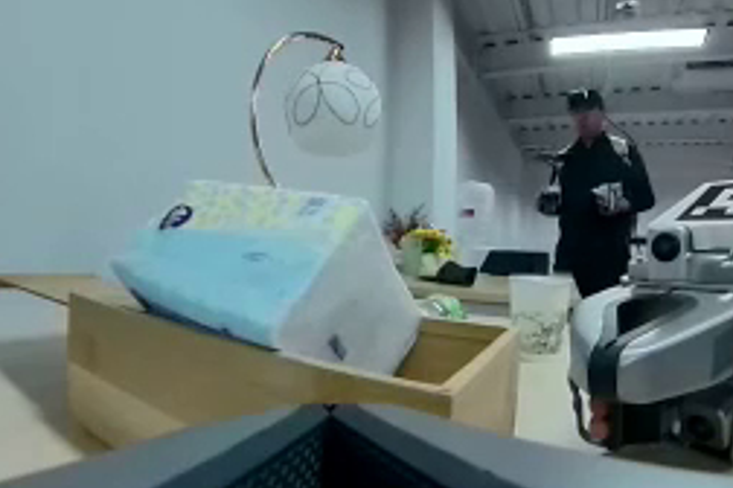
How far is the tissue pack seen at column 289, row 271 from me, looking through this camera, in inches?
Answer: 7.0in
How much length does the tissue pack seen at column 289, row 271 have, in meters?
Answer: 0.155m
